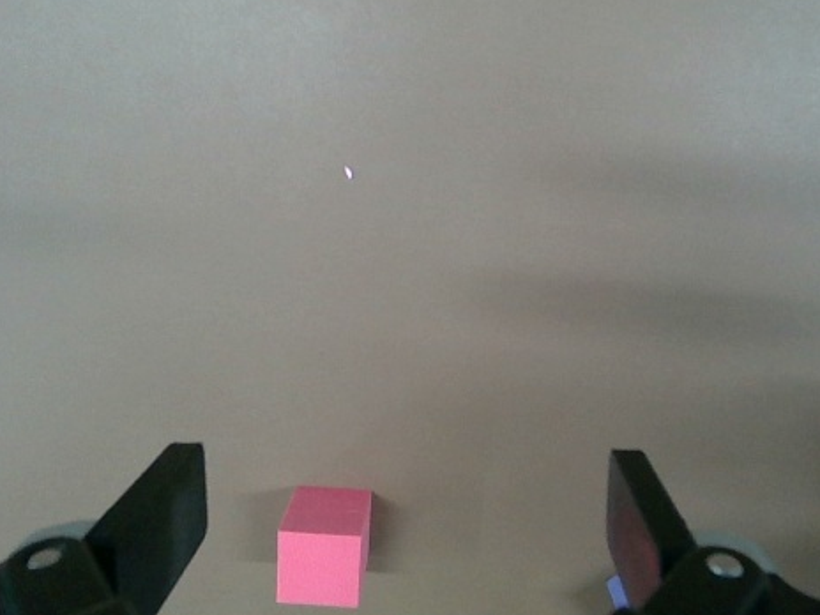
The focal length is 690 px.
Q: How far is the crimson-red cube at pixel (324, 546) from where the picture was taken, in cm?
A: 49.0
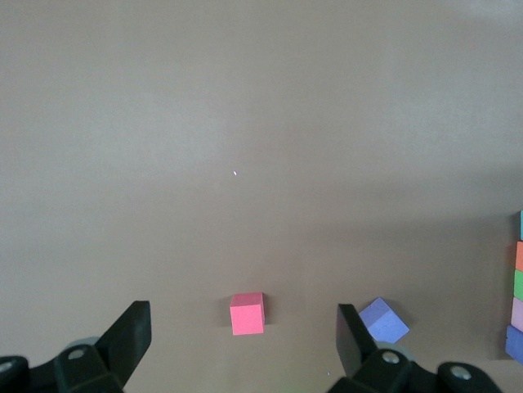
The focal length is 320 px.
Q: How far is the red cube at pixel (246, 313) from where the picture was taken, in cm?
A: 61.6
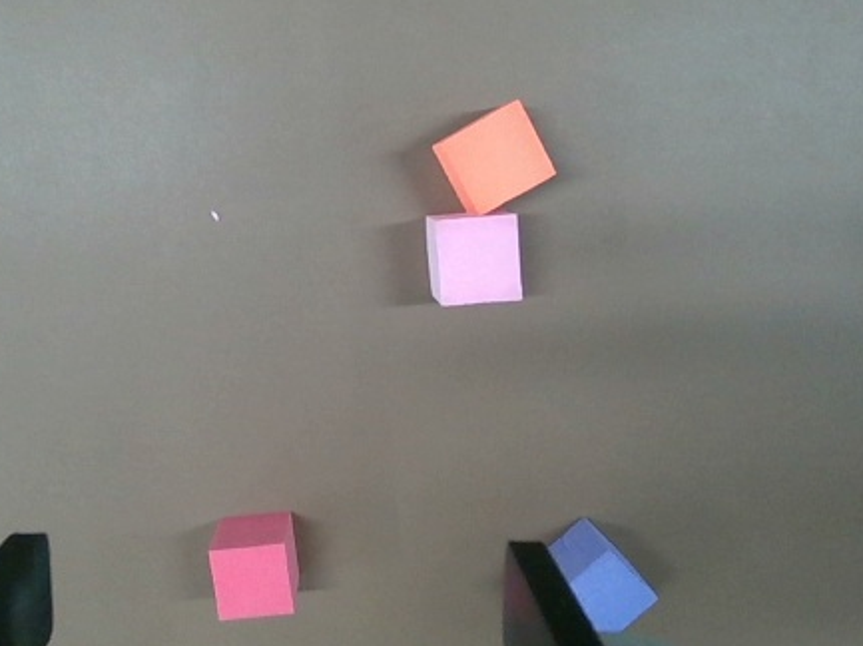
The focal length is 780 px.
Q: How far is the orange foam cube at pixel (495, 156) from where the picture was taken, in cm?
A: 54.7
